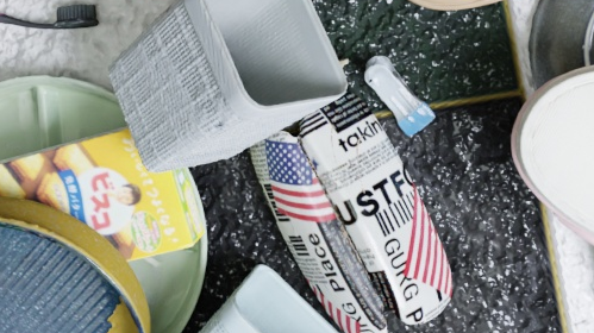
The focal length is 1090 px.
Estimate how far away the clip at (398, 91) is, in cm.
72.3
